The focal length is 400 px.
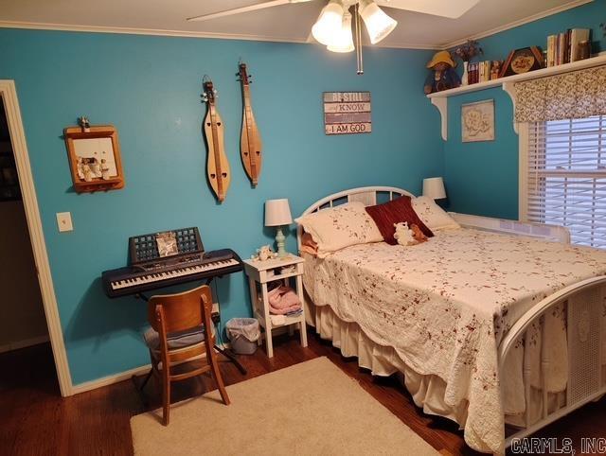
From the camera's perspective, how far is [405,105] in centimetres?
384

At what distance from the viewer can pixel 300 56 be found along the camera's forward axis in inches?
129

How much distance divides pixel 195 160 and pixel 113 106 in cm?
64

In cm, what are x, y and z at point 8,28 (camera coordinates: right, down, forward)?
(-175, -119, 240)

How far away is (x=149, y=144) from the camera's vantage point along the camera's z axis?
9.31ft

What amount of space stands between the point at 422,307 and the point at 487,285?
334 millimetres

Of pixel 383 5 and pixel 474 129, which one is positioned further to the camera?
pixel 474 129

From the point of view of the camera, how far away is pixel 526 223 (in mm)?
3084

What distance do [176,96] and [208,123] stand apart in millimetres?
282

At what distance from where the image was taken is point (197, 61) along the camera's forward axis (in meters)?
2.92

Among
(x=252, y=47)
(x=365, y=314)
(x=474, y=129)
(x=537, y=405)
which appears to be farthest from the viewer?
(x=474, y=129)

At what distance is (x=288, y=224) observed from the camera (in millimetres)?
3328

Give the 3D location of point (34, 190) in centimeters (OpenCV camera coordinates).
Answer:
(-170, -24, 255)

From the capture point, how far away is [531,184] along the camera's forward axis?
10.8 ft

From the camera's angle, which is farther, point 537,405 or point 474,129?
point 474,129

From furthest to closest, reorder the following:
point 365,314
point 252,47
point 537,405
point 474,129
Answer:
point 474,129, point 252,47, point 365,314, point 537,405

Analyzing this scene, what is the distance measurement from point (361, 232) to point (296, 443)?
160 cm

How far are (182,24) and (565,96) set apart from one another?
270 cm

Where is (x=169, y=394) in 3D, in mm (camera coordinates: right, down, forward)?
(-762, 950, 2293)

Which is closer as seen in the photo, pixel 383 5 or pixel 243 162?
pixel 383 5

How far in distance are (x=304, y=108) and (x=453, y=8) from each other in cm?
148

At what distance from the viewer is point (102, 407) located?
2586 mm

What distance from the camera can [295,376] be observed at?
2.71m
